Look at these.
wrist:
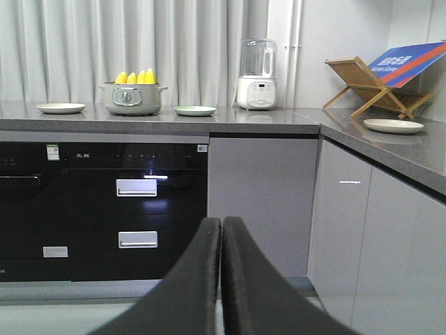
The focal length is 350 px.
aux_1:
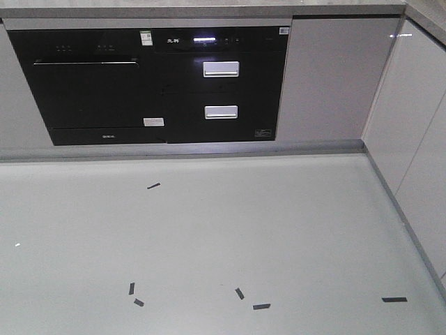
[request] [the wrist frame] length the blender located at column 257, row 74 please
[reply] It's 1.2 feet long.
